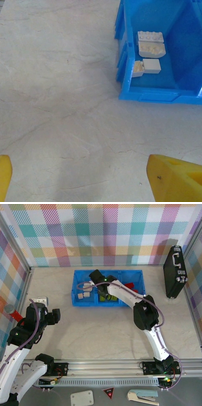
### Estimate the straight-line distance from the gripper tips to the tray at (156, 96). Measure in inches.
10.8

